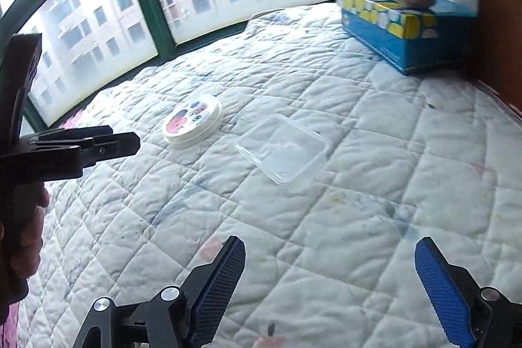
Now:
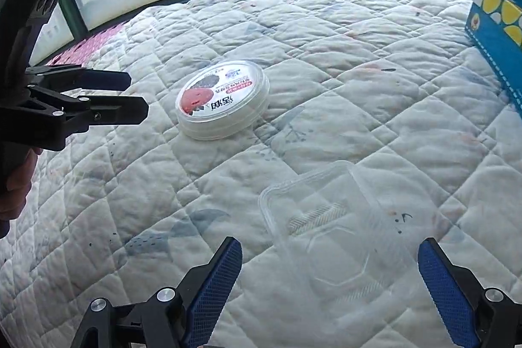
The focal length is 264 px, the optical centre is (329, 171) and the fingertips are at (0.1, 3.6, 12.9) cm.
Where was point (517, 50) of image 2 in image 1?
[369, 24]
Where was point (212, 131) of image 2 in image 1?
[193, 138]
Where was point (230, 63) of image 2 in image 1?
[190, 100]
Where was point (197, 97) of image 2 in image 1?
[177, 123]
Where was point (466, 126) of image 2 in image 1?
[348, 82]
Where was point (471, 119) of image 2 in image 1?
[352, 77]
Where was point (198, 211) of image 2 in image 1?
[199, 178]
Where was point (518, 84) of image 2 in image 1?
[379, 45]
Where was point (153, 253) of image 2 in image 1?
[175, 211]
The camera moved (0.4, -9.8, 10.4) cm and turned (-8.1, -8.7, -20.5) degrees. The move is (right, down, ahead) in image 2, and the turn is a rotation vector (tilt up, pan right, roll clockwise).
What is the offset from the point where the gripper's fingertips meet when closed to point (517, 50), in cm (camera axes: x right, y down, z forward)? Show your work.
In image 1: (369, 24)
Lens distortion: too large to triangulate
Depth: about 18.9 cm
Right of the camera: about 18.3 cm
Down from the camera: about -11.8 cm
From the fingertips = (right, down, depth) - fingertips = (18.3, -11.8, 18.9) - (0.1, 3.6, 12.9) = (18.2, -15.4, 6.0) cm
Between the fingers? no
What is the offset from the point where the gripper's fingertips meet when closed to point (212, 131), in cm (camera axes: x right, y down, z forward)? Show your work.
In image 1: (193, 138)
Lens distortion: too large to triangulate
Depth: about 19.5 cm
Right of the camera: about -9.4 cm
Down from the camera: about -3.1 cm
From the fingertips = (right, down, depth) - fingertips = (-9.4, -3.1, 19.5) - (0.1, 3.6, 12.9) = (-9.5, -6.7, 6.6) cm
Between the fingers? no
